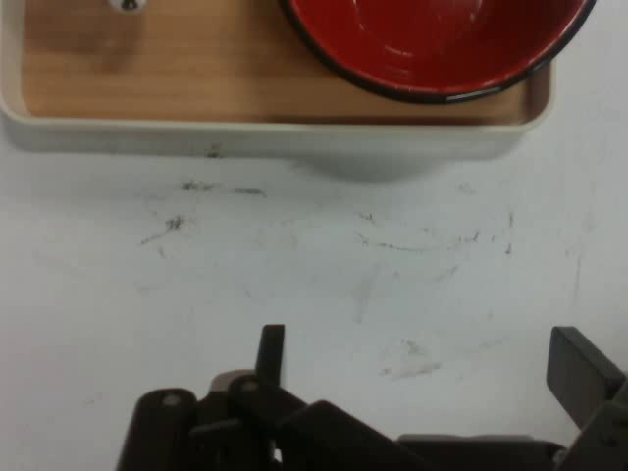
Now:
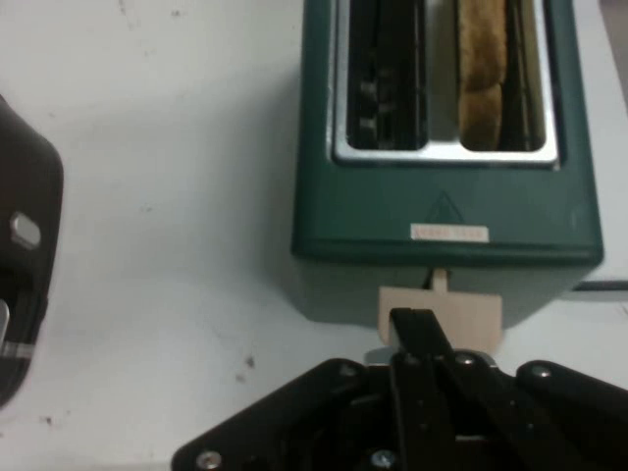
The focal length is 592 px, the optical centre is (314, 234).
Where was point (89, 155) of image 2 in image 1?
out of view
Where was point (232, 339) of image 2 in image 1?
out of view
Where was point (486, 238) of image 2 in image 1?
out of view
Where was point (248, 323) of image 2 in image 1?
out of view
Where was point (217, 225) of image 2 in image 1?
out of view
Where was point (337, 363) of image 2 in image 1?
on the gripper
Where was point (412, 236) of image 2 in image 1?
out of view
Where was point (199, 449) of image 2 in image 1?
on the gripper
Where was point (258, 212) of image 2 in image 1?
out of view
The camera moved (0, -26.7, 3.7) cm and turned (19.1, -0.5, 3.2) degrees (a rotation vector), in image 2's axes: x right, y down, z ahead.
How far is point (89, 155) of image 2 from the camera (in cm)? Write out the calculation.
Same point in image 1: out of view, so can't triangulate
Depth ≈ 44.8 cm
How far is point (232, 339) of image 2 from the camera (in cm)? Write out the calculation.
Same point in image 1: out of view, so can't triangulate
Depth ≈ 39.9 cm
